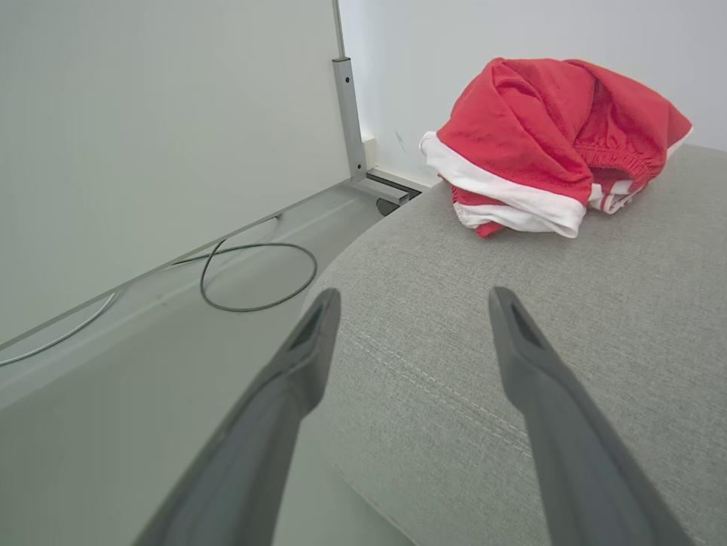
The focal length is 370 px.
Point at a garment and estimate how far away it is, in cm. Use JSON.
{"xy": [560, 137], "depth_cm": 25.7}
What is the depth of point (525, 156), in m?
0.26
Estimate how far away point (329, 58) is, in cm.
84.8
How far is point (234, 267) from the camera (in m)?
0.87
